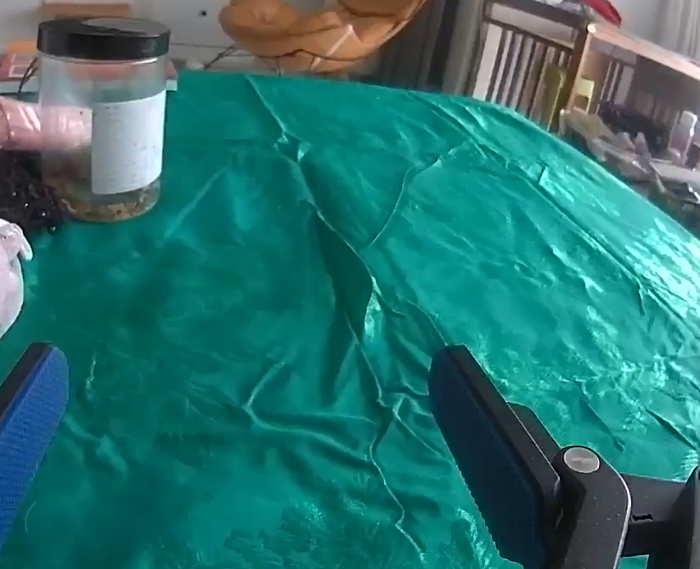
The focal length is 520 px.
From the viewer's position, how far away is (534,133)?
0.708 meters

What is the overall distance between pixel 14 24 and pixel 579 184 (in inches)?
111.79

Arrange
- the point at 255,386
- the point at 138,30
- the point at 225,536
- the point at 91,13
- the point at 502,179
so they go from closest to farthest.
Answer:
the point at 225,536, the point at 255,386, the point at 138,30, the point at 502,179, the point at 91,13

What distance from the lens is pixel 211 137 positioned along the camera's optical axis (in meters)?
0.444

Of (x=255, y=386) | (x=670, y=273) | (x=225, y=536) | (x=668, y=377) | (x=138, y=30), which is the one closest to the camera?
(x=225, y=536)

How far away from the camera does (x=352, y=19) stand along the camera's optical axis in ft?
7.164

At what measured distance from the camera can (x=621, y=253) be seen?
0.428m

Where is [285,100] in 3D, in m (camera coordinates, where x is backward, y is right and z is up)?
(-0.573, -0.071, 0.209)

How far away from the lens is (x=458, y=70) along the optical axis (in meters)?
2.470

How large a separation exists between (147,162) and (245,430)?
18.7 cm

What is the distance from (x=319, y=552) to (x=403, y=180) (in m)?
0.333

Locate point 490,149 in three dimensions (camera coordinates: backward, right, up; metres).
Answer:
(-0.584, 0.168, 0.150)

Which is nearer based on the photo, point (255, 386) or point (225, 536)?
point (225, 536)

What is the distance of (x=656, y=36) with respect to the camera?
276.5 cm

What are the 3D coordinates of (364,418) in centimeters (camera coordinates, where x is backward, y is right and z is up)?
(-22.3, 0.8, -5.8)

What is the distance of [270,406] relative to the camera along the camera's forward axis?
0.712 feet

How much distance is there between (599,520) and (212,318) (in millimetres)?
216

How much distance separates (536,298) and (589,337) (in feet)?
0.151

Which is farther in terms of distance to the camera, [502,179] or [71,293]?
[502,179]

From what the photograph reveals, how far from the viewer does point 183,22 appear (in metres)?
2.463

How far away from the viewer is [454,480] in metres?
0.205

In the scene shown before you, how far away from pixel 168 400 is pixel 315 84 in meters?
0.556

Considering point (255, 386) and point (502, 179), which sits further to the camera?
point (502, 179)
